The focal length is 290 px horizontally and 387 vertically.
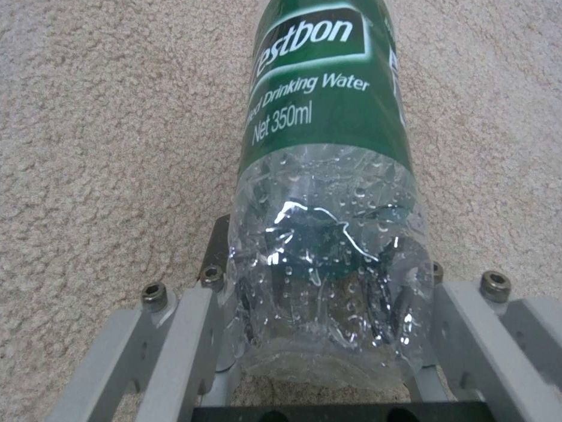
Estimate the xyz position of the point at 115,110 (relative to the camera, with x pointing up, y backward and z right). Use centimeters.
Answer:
(3.6, -14.0, -8.0)

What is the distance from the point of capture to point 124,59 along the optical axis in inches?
5.82

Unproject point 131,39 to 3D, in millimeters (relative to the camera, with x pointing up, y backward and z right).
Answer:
(68, -151, -79)

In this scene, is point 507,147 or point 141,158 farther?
point 507,147

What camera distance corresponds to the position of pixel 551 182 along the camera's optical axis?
0.564 ft

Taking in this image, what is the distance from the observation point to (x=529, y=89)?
0.191 meters

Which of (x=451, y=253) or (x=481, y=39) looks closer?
(x=451, y=253)

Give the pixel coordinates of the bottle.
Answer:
[325, 174]

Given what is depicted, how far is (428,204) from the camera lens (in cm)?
15.6

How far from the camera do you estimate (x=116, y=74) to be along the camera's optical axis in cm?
14.5

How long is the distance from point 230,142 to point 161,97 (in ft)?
0.127

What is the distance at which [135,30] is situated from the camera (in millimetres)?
153

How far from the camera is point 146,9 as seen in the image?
0.515ft

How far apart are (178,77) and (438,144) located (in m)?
0.146

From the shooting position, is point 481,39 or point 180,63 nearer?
point 180,63

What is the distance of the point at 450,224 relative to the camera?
0.155 m

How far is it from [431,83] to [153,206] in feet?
0.546

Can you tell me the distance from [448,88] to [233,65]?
13.0cm
